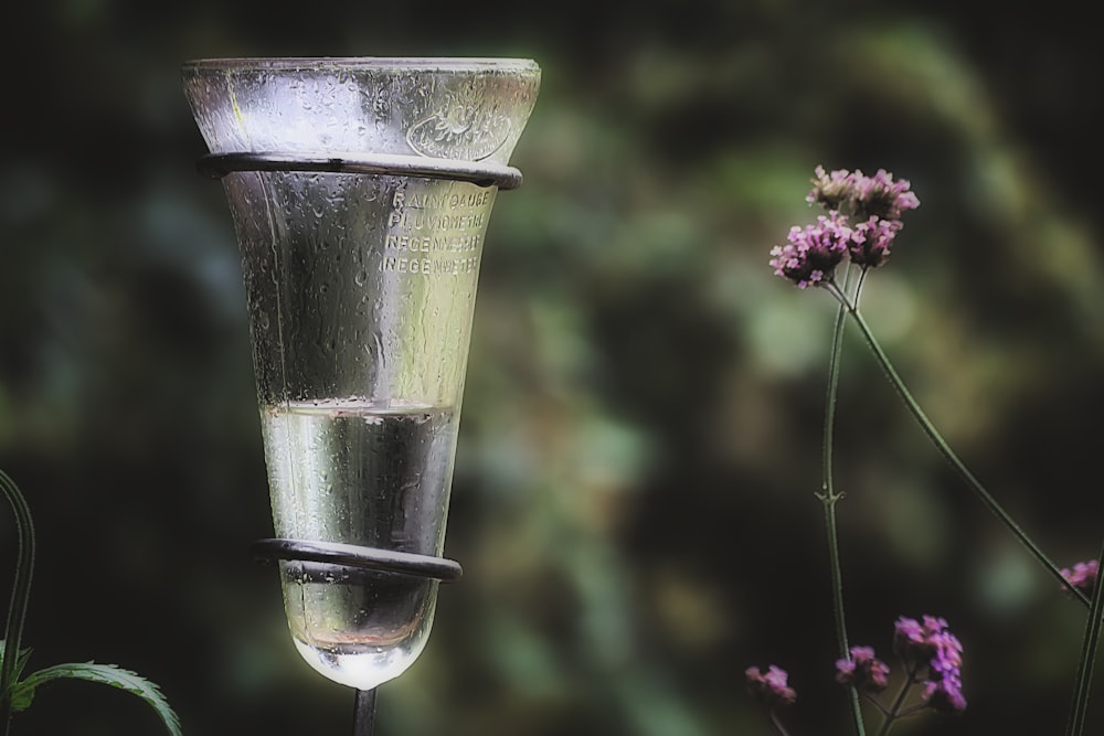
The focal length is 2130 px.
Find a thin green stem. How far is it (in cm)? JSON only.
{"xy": [953, 456], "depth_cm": 61.6}
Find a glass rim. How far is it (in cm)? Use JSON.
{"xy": [361, 63], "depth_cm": 54.7}
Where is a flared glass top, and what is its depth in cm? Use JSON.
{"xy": [364, 107], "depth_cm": 55.0}
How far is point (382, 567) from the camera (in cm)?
55.7
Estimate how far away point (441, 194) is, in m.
0.563
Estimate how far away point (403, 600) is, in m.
0.570
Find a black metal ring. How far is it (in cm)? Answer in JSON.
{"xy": [363, 167], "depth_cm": 54.3}
